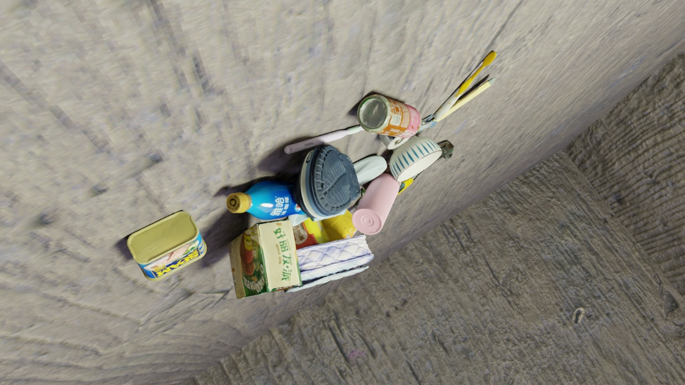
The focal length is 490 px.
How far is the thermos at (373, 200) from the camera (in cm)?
106.5
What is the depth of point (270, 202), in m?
0.783
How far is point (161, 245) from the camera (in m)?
0.705
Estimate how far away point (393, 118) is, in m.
0.766
